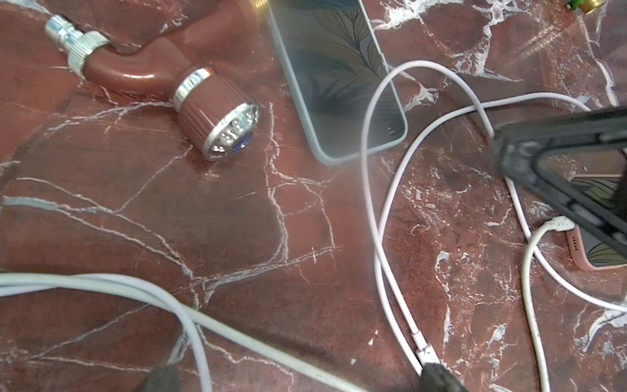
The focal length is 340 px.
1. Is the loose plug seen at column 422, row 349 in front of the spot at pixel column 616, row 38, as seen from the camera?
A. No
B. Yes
B
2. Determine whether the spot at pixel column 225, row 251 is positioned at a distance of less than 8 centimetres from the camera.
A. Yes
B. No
B
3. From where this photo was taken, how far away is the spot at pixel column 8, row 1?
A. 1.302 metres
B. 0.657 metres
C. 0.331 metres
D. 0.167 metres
D
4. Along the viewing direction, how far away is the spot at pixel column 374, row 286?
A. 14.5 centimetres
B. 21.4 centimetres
B
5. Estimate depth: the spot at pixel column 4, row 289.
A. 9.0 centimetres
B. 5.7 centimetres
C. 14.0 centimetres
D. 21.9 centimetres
C
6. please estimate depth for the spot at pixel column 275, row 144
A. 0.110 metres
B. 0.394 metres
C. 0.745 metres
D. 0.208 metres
D
